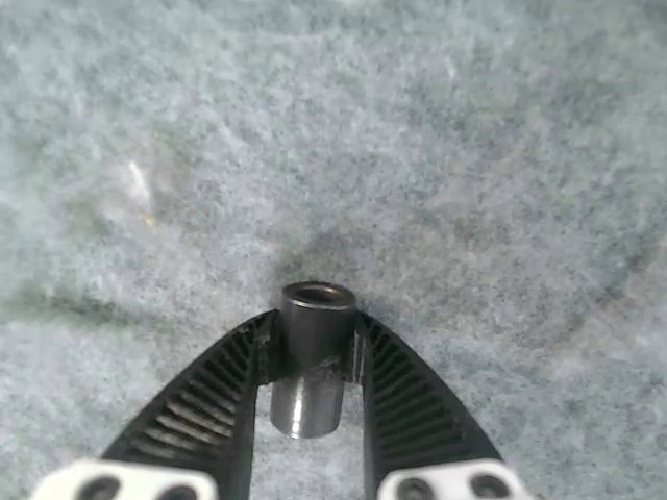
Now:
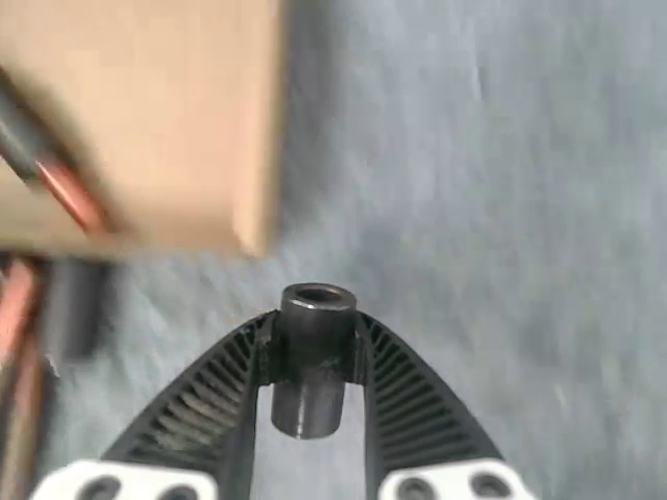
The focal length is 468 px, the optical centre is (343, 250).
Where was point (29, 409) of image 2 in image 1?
out of view
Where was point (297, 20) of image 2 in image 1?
out of view
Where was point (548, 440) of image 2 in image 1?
[639, 166]
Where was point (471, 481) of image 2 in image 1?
on the gripper
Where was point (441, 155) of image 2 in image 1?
out of view
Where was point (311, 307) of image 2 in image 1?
moved
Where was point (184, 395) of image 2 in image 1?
on the gripper
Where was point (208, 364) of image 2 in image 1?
on the gripper
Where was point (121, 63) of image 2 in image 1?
out of view
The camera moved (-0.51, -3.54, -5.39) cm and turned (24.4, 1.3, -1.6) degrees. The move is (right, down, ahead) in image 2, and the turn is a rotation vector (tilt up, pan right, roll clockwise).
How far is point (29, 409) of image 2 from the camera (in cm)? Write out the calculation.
In image 1: out of view, so can't triangulate
Depth by eye ≈ 15.9 cm
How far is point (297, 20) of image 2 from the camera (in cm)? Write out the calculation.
In image 1: out of view, so can't triangulate
Depth by eye ≈ 17.3 cm
